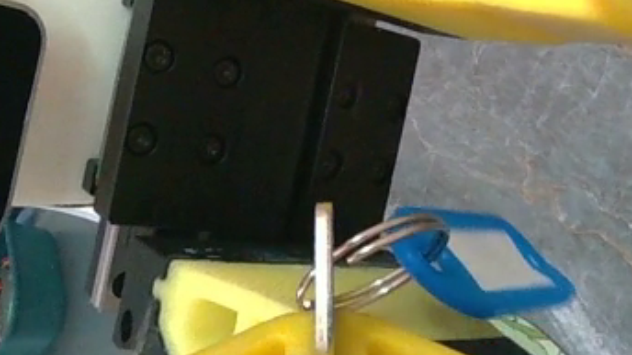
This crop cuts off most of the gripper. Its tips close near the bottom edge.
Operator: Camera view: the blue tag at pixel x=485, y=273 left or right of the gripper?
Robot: right
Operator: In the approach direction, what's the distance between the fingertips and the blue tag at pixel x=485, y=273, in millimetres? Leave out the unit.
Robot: 25
